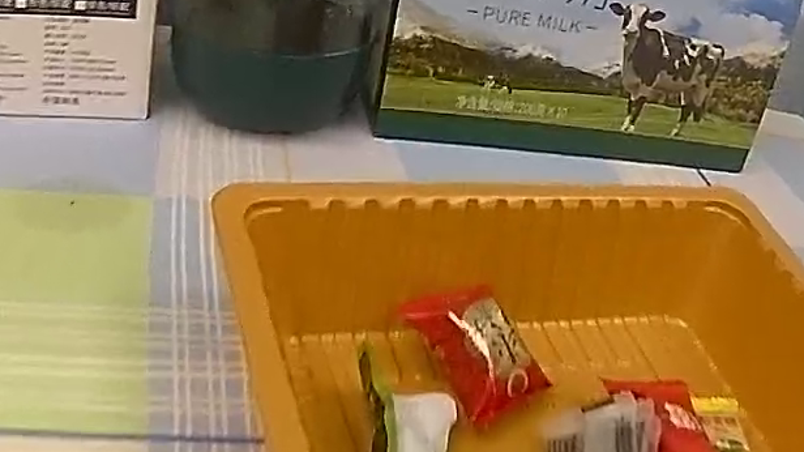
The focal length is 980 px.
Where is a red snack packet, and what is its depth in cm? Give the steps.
Location: (469, 331)
Endpoints: (438, 294), (511, 405)
Size in pixels = √((511 − 438)² + (405 − 294)²) = 133 px
Real size ≈ 5.6 cm
Distance from the camera = focal length × real size / size in pixels = 980 × 5.6 / 133 = 41.3 cm
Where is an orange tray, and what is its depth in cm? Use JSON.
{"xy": [679, 284], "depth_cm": 48.5}
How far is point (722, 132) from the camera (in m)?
0.644
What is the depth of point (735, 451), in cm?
41.4
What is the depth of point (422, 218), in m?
0.422
